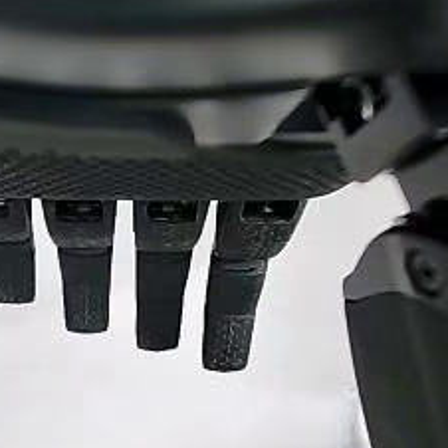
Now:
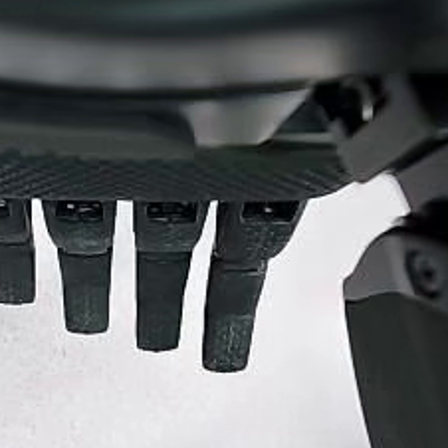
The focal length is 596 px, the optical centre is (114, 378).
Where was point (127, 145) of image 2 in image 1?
on the gripper
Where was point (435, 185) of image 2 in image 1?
on the gripper
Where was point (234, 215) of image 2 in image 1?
on the gripper
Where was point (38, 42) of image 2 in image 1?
on the gripper
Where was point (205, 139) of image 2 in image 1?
on the gripper
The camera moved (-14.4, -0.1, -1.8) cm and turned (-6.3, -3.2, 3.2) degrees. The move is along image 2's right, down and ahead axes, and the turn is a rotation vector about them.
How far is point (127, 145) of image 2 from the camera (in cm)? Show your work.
In image 1: it moves with the camera, so can't triangulate
Depth by eye: about 6.5 cm
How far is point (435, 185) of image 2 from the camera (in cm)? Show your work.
In image 1: it moves with the camera, so can't triangulate
Depth by eye: about 6.2 cm
